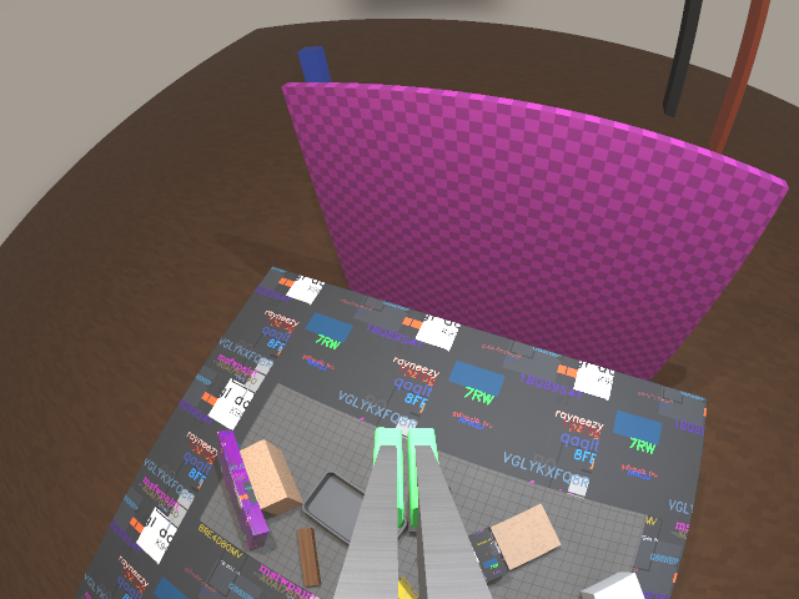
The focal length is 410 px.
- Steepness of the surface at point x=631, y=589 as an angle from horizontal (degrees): 0°
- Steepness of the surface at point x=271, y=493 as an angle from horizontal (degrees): 0°
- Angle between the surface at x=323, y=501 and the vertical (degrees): 89°
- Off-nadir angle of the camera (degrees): 36°
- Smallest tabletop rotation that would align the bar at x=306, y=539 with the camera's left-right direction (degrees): 80°
